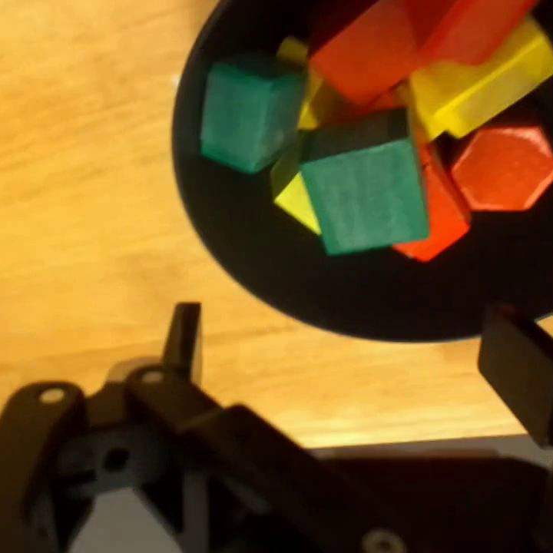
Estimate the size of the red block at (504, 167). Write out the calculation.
True span ≈ 3.3 cm
Edge pixels: (483, 127), (527, 208)
Apparent span = √((527 - 483)² + (208 - 127)²) = 92 px
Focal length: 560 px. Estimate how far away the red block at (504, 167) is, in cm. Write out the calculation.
Depth = focal length · true span / apparent span = 560 · 3.3 / 92 = 20.1 cm
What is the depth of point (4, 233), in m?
0.313
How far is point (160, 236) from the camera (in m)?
0.303
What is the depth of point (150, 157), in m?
0.269
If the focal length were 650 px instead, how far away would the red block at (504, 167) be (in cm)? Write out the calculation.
Depth = focal length · true span / apparent span = 650 · 3.3 / 92 = 23.3 cm
